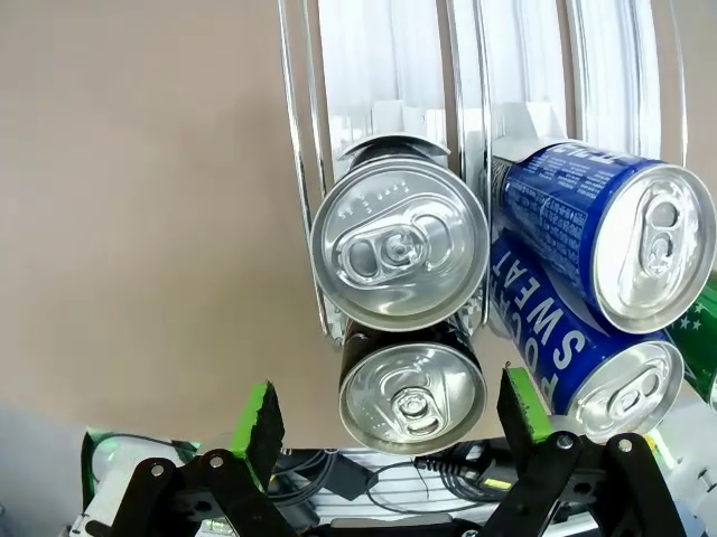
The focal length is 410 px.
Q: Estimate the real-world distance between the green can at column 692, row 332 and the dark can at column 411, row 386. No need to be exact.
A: 5in
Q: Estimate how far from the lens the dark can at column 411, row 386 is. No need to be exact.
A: 5in
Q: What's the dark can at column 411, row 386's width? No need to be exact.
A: 2in
